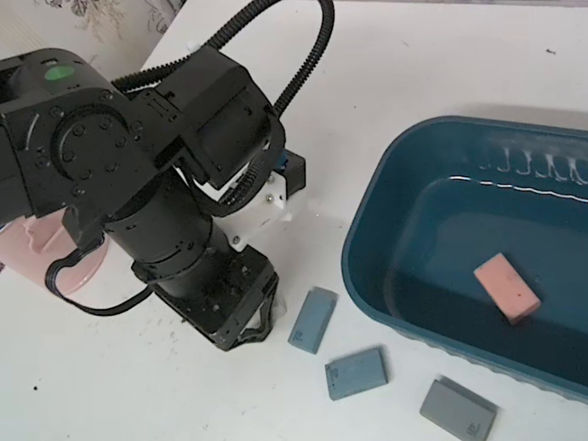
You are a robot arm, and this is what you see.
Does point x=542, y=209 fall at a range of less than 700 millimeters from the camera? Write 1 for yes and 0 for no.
1
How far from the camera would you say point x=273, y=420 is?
roughly 46.4 centimeters
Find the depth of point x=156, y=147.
roughly 31.9 centimeters
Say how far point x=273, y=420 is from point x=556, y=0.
roughly 46.6 centimeters
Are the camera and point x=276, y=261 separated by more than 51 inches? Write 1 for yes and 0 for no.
0
